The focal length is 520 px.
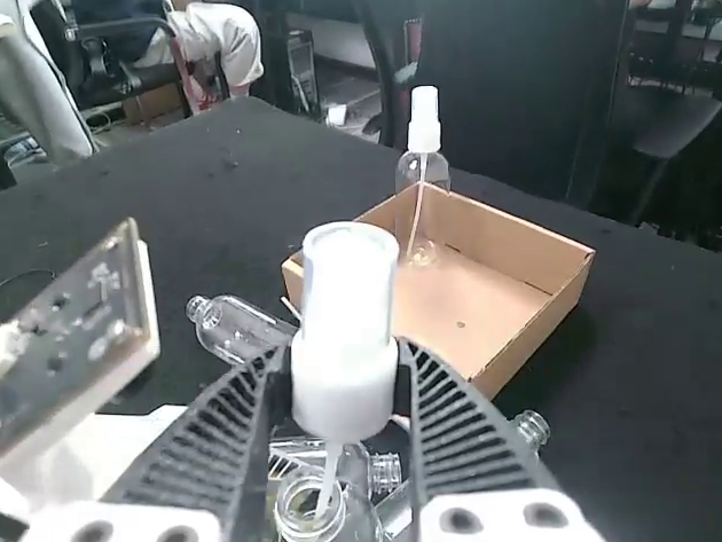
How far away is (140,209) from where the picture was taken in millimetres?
474

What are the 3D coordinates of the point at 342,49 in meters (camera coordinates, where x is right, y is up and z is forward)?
(-0.087, 1.017, 2.389)

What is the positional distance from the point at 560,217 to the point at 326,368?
0.36m

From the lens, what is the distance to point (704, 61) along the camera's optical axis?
77.2 cm

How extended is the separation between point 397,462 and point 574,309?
0.17m

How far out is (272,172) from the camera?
20.17 inches

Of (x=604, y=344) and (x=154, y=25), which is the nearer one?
(x=604, y=344)

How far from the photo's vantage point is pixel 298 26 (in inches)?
92.04

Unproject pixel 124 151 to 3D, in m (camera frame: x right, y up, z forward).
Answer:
(-0.255, 0.129, 0.559)

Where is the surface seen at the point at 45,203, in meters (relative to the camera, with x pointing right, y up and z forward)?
(-0.299, 0.064, 0.490)

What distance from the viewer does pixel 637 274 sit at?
37.6 centimetres

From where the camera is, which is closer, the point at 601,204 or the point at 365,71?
the point at 601,204

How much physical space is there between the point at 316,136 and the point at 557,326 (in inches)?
13.15

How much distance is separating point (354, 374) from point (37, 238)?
1.435 feet

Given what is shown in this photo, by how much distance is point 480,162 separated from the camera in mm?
754

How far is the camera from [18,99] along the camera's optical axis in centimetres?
134.0

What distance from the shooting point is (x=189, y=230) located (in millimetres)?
446

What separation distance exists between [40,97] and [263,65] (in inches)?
37.96

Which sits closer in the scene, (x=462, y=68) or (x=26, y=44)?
(x=462, y=68)

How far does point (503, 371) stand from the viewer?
0.29 meters

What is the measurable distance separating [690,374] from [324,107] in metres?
2.09

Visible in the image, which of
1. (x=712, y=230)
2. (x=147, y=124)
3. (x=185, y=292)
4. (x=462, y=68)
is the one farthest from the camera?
(x=147, y=124)

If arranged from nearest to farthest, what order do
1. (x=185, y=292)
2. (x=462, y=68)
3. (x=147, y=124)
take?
(x=185, y=292)
(x=462, y=68)
(x=147, y=124)
